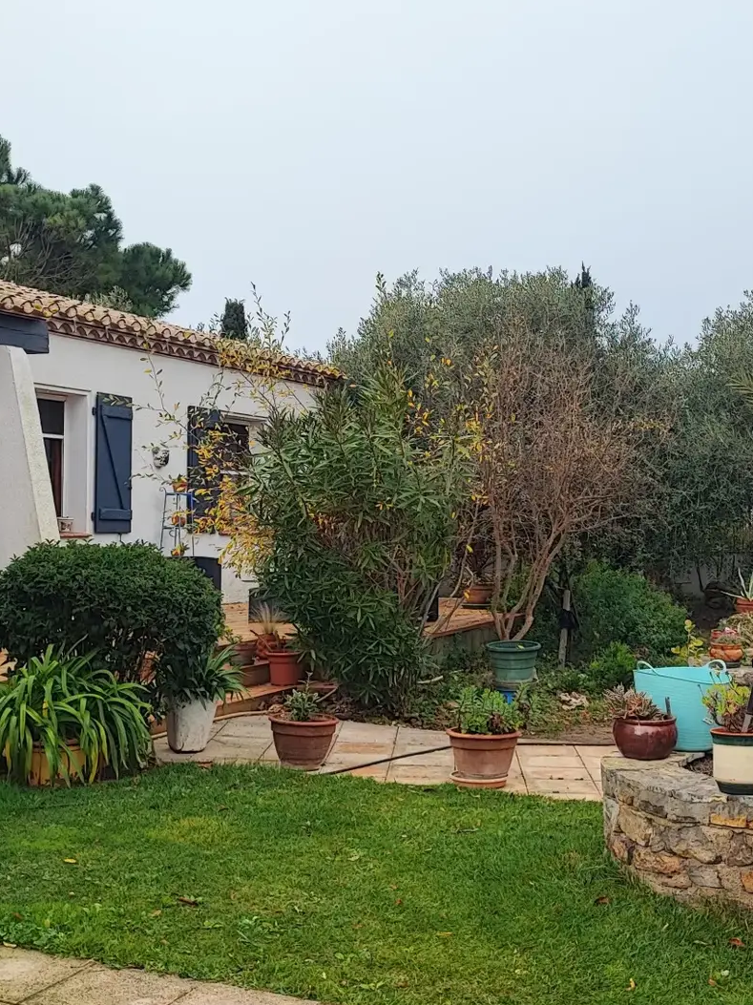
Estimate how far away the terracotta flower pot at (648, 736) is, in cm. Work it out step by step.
Edges: (613, 738), (676, 739)
True size ~ 36.3 cm
Apparent size = sqrt((676 - 613)**2 + (739 - 738)**2) = 63 px
Focal length ~ 1110 px
Depth = focal length * true size / apparent size = 1110 * 36.3 / 63 = 639.6 cm
